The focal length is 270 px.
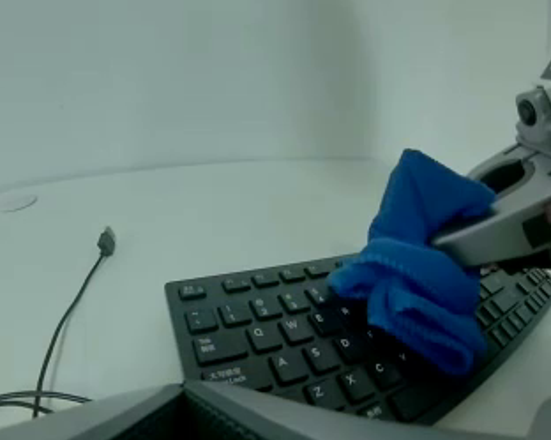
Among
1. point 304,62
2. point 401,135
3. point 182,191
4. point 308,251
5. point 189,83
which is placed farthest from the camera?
point 401,135

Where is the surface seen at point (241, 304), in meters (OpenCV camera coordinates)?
(-0.018, 0.049, 0.150)

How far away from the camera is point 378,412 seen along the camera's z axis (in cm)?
12.9

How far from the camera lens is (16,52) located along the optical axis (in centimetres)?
23.9

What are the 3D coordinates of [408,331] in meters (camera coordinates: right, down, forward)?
(0.074, 0.056, 0.139)

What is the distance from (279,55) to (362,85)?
212 millimetres

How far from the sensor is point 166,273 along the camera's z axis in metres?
0.198

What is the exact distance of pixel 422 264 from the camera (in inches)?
5.50

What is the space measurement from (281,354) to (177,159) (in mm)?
400

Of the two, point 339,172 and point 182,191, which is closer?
point 182,191

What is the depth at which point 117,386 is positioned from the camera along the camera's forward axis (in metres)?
0.107

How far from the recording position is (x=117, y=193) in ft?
1.049

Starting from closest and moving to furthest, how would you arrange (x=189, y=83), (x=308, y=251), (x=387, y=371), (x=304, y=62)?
(x=387, y=371) < (x=308, y=251) < (x=189, y=83) < (x=304, y=62)

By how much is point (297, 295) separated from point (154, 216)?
0.191 m

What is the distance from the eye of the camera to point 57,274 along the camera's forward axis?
16.6cm

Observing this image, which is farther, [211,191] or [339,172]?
[339,172]

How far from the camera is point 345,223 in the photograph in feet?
1.081

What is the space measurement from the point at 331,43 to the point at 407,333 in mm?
547

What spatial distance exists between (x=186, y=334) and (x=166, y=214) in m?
0.189

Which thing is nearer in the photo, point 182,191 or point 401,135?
point 182,191

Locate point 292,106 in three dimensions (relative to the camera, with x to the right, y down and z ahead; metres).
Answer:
(0.039, -0.217, 0.518)

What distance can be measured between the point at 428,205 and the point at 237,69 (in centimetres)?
40.4

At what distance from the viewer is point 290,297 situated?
0.537 feet
